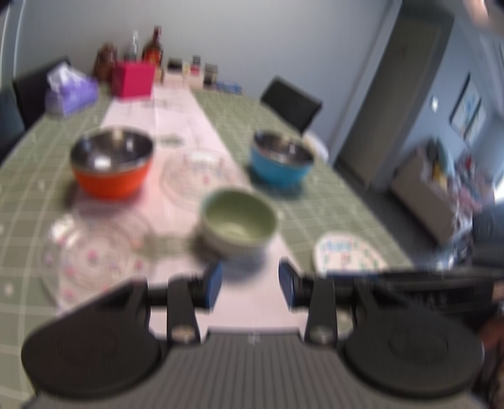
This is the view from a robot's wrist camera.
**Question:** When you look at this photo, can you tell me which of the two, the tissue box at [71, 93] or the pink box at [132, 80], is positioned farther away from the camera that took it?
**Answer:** pink box

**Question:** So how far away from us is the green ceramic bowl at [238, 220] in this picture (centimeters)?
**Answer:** 31.9

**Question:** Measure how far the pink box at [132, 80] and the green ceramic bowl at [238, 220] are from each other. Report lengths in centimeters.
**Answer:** 63.0

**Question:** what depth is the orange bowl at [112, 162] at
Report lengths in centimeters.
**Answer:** 30.8

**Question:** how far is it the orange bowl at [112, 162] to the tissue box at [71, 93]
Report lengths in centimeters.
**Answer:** 39.2

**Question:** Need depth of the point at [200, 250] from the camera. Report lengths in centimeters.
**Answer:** 28.7

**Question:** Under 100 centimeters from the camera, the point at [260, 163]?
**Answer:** yes

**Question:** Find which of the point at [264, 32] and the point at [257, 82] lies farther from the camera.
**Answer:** point at [257, 82]

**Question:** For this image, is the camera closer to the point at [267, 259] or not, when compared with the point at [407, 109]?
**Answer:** yes

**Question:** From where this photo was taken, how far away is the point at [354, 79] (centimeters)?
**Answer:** 132.0

